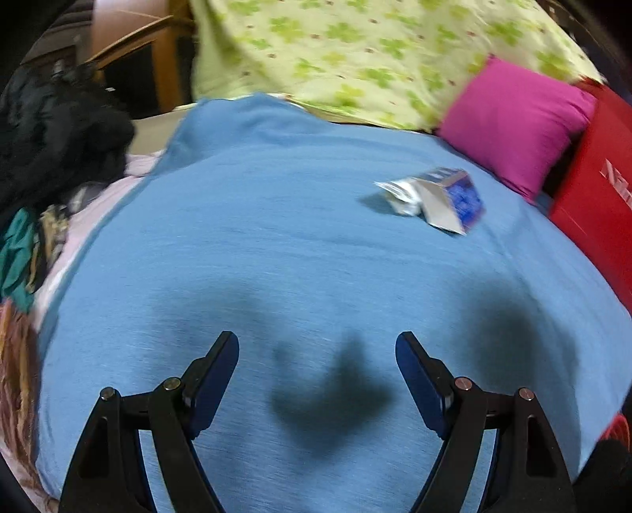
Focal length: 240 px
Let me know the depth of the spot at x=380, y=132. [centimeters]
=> about 50.6 centimeters
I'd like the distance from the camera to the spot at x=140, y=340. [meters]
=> about 0.144 meters
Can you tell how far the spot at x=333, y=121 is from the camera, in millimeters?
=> about 590 millimeters
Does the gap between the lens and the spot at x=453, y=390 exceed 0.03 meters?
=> yes
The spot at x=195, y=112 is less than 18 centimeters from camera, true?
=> no
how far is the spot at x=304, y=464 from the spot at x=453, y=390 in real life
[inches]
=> about 3.6 inches
